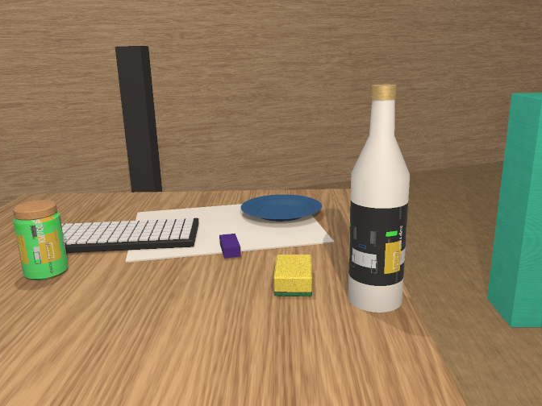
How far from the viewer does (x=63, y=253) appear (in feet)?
2.616

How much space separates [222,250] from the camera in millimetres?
869

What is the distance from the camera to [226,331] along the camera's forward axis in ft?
2.056

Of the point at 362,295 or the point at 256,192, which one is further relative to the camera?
the point at 256,192

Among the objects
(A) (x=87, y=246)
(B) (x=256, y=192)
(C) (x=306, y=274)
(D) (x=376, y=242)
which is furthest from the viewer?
(B) (x=256, y=192)

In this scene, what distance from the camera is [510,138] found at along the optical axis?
215.6 centimetres

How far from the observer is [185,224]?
3.187 feet

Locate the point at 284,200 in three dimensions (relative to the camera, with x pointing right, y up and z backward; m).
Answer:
(0.031, 0.005, -1.130)

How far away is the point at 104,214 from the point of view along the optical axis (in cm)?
110.4

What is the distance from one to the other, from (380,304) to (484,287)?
2.151 meters

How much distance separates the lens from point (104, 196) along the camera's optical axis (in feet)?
4.083

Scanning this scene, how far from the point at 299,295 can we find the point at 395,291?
0.452 feet

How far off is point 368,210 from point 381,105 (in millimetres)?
135

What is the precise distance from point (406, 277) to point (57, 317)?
229.4cm

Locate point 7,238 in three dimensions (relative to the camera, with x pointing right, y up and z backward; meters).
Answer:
(-0.533, -0.073, -0.970)

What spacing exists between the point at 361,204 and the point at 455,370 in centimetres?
156.1

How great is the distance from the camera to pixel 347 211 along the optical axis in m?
1.083

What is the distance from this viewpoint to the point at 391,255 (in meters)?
0.641

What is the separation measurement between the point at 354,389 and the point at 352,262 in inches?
7.71

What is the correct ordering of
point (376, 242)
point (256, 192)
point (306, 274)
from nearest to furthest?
point (376, 242), point (306, 274), point (256, 192)

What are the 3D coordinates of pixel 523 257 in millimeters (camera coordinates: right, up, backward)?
(1080, -233, -2087)

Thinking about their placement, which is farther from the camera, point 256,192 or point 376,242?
point 256,192
